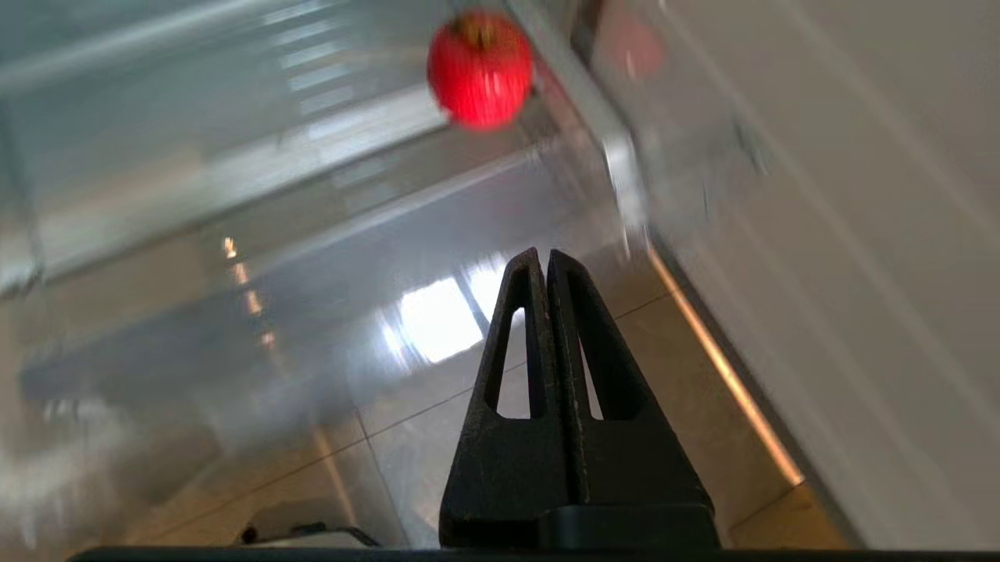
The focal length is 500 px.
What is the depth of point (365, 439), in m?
1.112
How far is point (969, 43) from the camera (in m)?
0.159
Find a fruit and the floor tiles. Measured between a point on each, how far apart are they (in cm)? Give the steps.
Fruit: pixel (480, 69), depth ≈ 34.6 cm
Floor tiles: pixel (422, 453), depth ≈ 110.7 cm
Offset in the image plane ≈ 54.4 cm
Depth offset = 110.7 - 34.6 = 76.1 cm
Straight-line distance = sqrt(offset in the image plane^2 + depth offset^2) = sqrt(54.4^2 + 76.1^2) = 93.5 cm
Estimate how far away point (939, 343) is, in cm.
21.8
